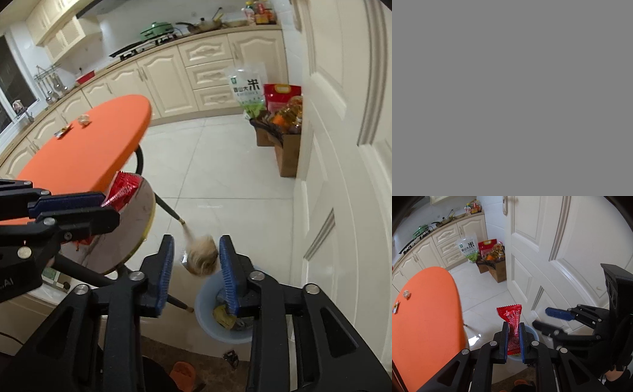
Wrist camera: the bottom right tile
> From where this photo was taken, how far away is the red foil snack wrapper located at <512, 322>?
around 12.6 cm
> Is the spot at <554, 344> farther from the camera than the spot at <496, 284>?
no
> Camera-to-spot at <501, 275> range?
around 103.4 cm
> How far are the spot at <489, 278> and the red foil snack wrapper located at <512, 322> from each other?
around 112.6 cm
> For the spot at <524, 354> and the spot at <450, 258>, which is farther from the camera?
the spot at <450, 258>
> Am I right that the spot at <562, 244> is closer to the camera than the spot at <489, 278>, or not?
yes
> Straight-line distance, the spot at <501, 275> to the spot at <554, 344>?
around 101.5 cm
